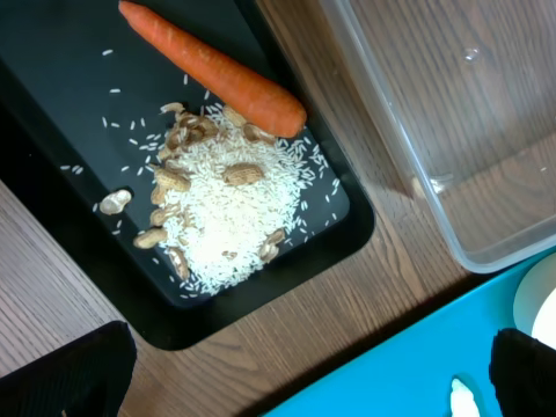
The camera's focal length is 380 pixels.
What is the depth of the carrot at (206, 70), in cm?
22.6
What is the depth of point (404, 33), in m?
0.260
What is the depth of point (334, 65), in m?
0.262
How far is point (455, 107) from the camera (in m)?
0.278
